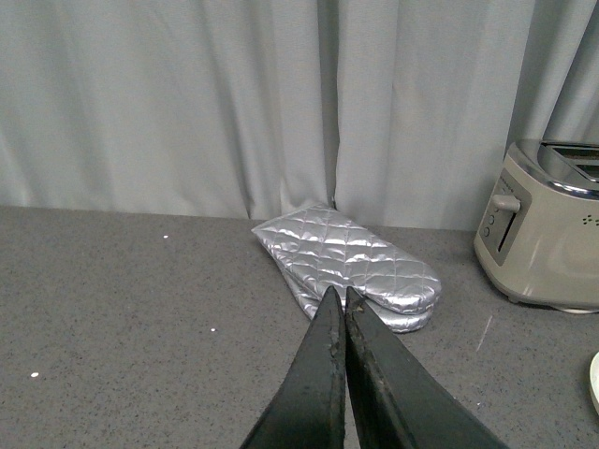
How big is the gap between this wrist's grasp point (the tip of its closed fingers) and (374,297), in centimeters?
38.1

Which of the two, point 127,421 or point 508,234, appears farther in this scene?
point 508,234

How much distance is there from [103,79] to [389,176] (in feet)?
1.54

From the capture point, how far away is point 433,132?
57.2 centimetres

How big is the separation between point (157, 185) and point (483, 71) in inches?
21.37

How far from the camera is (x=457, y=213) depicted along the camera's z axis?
64.3 cm

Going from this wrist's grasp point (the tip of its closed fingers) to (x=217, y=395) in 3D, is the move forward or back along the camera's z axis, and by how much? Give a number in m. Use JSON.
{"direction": "forward", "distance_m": 0.282}

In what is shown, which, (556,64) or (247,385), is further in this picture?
(556,64)

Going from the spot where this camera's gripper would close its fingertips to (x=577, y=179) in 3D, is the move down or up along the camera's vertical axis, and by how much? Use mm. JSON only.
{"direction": "up", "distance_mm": 77}

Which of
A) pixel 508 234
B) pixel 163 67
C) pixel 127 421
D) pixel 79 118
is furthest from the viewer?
pixel 79 118

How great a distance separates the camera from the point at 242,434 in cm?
35.0

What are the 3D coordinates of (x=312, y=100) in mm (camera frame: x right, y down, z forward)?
(19, -190, 547)

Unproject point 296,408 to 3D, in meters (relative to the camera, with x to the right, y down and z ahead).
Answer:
(0.000, 0.029, 0.061)

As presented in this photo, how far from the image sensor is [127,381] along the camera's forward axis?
0.39 m

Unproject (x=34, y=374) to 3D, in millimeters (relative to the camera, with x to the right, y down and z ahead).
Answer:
(-284, 155, 396)

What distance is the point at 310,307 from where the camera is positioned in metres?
0.47

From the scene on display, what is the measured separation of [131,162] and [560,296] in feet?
2.21

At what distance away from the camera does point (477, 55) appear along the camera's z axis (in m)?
0.50

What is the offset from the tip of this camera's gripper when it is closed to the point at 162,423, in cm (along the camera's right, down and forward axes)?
(-14.2, 16.8, 25.5)

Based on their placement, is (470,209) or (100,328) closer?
(100,328)

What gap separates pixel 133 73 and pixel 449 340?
575mm

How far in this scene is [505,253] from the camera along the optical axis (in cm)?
49.4

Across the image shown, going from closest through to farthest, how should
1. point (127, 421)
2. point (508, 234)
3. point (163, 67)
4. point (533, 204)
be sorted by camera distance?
point (127, 421)
point (533, 204)
point (508, 234)
point (163, 67)

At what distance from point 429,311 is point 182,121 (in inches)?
17.98

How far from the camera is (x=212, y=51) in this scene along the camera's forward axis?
0.53 m

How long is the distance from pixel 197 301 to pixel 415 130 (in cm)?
40.8

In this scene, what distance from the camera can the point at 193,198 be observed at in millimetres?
669
